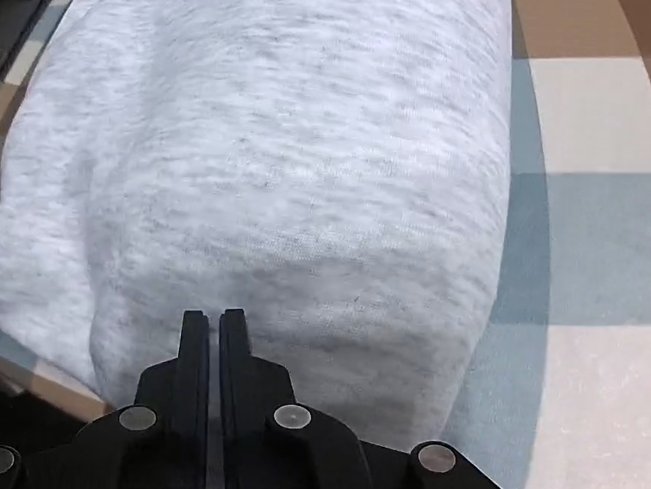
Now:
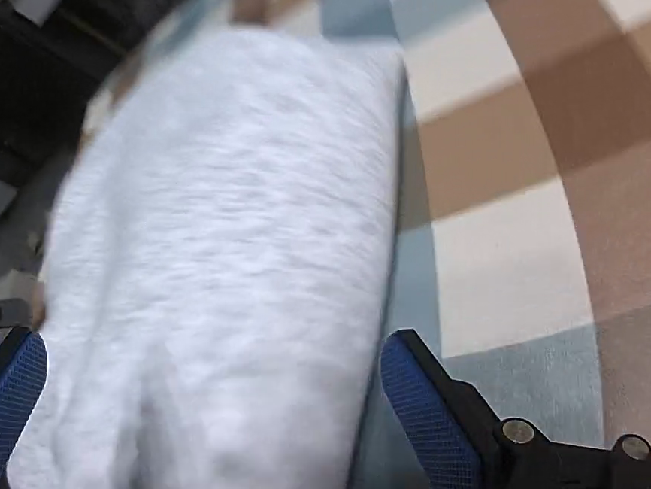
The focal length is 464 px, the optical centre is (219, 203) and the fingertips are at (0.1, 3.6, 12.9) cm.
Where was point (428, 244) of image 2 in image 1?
[527, 73]
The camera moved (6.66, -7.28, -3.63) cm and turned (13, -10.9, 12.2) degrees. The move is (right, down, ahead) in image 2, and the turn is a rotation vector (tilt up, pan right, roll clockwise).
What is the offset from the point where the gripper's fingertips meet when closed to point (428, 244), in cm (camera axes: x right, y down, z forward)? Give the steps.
Match in image 1: (527, 73)
Lens distortion: too large to triangulate
Depth by eye ≈ 19.8 cm
Right of the camera ≈ 9.7 cm
Down from the camera ≈ 1.9 cm
From the fingertips = (right, down, depth) − fingertips = (9.7, 1.9, 19.8) − (0.1, 3.6, 12.9) = (9.6, -1.7, 6.9) cm
Between the fingers? no
